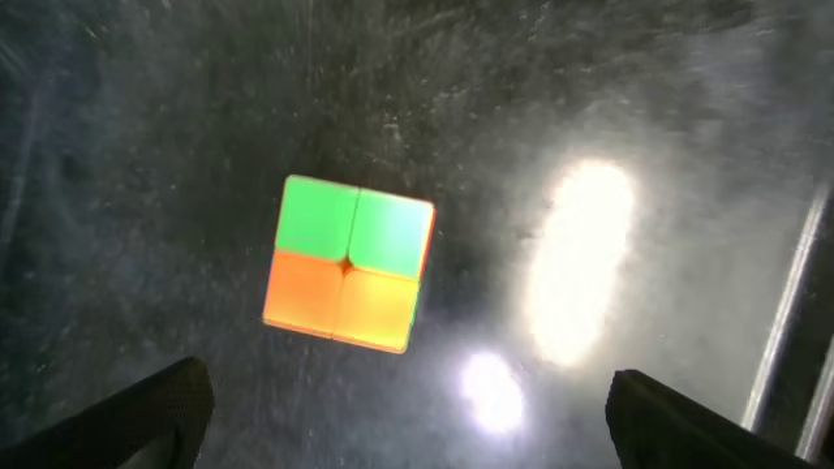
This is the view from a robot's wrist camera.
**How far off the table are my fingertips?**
101 millimeters.

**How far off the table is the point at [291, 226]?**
52 millimeters.

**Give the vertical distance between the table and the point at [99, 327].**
0 millimeters.

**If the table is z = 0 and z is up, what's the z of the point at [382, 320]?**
49 millimeters.

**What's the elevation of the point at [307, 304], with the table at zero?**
51 millimeters.

